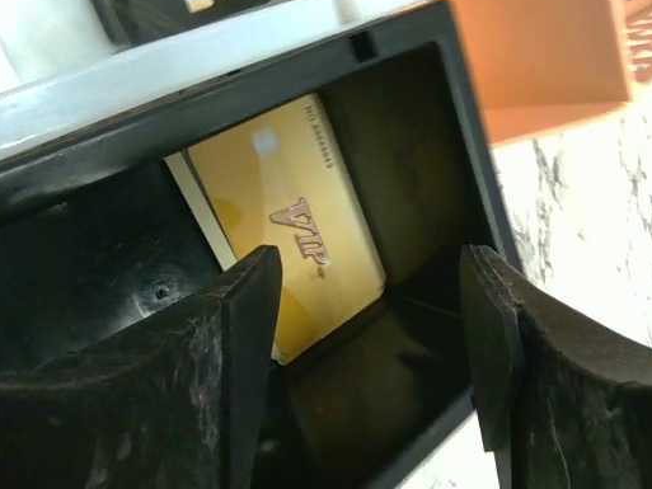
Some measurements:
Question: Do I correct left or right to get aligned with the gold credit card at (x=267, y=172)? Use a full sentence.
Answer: Measured against the claw, the gold credit card at (x=267, y=172) lies left.

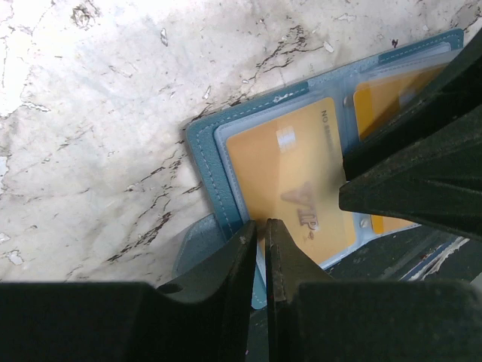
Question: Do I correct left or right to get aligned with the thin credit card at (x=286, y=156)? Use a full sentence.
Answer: Measured against the claw, the thin credit card at (x=286, y=156) lies right.

